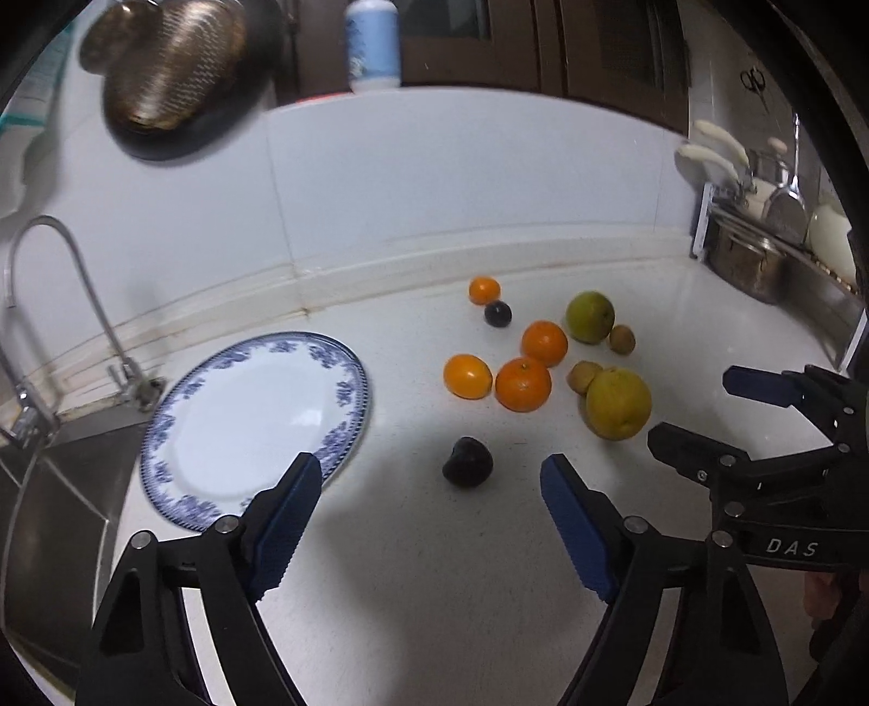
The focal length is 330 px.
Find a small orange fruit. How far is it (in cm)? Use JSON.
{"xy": [523, 383], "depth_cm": 22.4}
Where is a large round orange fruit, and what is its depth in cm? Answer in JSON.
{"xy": [466, 373], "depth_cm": 24.0}
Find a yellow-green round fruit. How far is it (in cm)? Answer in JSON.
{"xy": [590, 317], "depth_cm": 27.4}
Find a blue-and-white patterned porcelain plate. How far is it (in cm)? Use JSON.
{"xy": [272, 398], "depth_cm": 26.2}
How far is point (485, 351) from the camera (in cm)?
30.0
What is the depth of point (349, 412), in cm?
23.5
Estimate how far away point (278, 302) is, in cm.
36.5
